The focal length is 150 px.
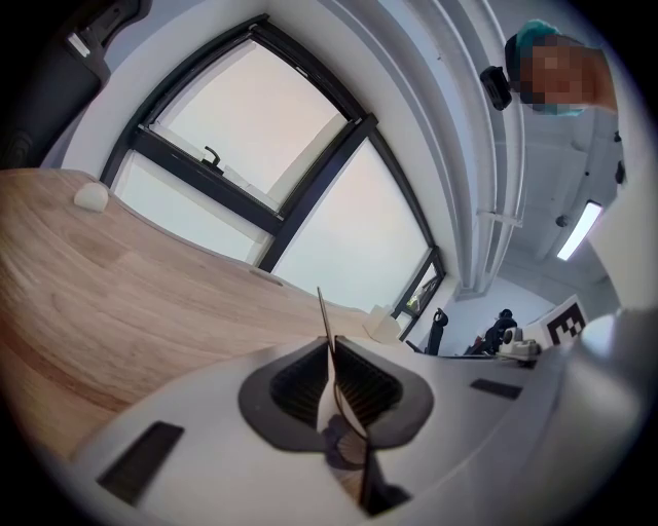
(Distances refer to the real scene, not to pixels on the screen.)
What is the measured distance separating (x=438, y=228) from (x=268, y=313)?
5.443 feet

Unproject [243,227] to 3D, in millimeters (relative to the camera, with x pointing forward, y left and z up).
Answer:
(682, 414, 170)

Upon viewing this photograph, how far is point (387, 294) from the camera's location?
1.591 m

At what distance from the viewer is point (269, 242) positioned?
72.6cm

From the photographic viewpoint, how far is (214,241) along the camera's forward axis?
24.93 inches

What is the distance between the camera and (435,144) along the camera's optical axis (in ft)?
2.342

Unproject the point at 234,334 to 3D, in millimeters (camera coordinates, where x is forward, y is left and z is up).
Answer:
(186, 132, -100)

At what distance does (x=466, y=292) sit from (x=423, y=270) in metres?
1.744

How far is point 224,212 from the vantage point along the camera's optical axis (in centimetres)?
60.9

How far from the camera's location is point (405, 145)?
2.541ft

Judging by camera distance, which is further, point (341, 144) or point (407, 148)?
point (407, 148)

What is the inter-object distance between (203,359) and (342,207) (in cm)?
96.3

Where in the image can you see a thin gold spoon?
[322,317]

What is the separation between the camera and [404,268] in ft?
5.203

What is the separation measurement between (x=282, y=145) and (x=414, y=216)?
50.37 inches

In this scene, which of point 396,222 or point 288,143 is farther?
point 396,222

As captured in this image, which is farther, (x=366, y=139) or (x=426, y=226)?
(x=426, y=226)

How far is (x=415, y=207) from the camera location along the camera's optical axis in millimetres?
1224
